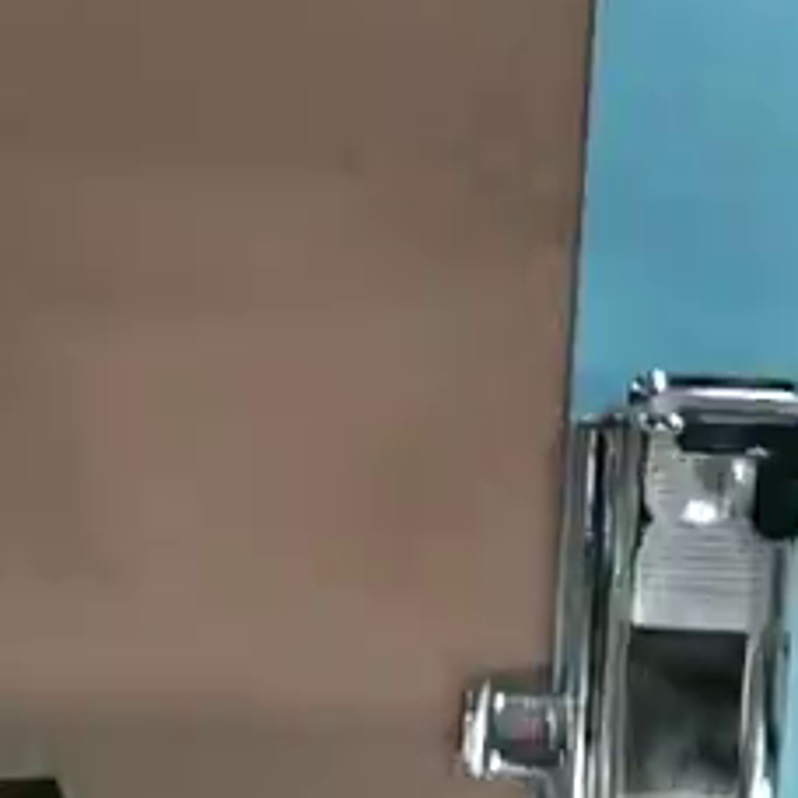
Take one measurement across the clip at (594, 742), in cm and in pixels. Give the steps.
Physical size: about 4.0 cm
Endpoints: (464, 732), (778, 757)
Size in pixels = sqrt((778 - 464)^2 + (757 - 732)^2) = 315 px
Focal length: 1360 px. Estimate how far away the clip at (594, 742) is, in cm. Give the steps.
Distance = focal length * physical size / size in pixels = 1360 * 4.0 / 315 = 17.3 cm
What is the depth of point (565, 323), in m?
0.168
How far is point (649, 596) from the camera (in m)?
0.168
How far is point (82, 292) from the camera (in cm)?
16.7
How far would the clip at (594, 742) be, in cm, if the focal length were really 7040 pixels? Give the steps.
Distance = focal length * physical size / size in pixels = 7040 * 4.0 / 315 = 89.4 cm
